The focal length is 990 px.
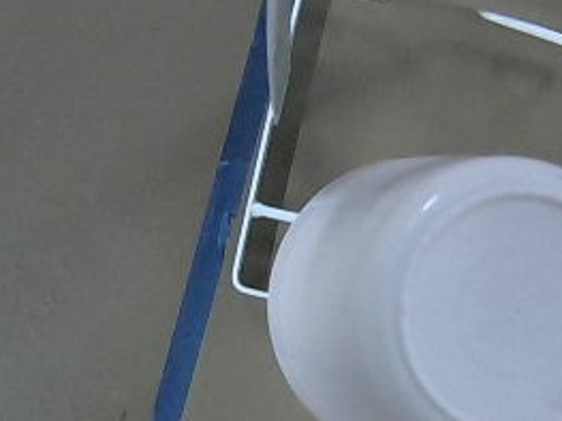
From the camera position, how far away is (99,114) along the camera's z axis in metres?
0.338

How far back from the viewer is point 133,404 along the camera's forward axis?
0.331 m

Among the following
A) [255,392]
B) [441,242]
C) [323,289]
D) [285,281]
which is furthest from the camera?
[255,392]

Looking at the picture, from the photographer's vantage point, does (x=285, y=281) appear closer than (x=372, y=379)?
No

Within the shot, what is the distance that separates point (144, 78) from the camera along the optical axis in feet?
1.110

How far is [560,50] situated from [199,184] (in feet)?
0.424

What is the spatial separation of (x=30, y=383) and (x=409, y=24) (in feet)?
0.568

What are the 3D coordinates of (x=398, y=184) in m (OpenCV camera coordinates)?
(0.022, -0.005, 0.190)

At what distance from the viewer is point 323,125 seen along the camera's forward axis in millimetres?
336

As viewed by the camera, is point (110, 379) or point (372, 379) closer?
point (372, 379)

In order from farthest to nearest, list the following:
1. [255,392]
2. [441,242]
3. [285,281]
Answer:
[255,392] > [285,281] > [441,242]

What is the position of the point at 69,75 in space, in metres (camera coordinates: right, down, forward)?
(-0.069, -0.044, 0.339)

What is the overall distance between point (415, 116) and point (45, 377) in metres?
0.150

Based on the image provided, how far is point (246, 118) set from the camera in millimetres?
337

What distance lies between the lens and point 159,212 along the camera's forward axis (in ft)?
1.099

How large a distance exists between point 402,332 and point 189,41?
0.625ft

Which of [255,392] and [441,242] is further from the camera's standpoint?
[255,392]

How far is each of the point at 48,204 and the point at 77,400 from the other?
0.066 meters

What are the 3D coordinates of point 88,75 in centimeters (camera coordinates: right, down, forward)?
(-6.3, -4.4, 33.9)

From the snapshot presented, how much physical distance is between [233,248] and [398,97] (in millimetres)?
75

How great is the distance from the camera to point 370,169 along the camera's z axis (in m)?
0.231

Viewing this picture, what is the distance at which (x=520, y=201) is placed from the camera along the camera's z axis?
17.6 centimetres

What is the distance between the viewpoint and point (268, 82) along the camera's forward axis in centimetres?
33.7
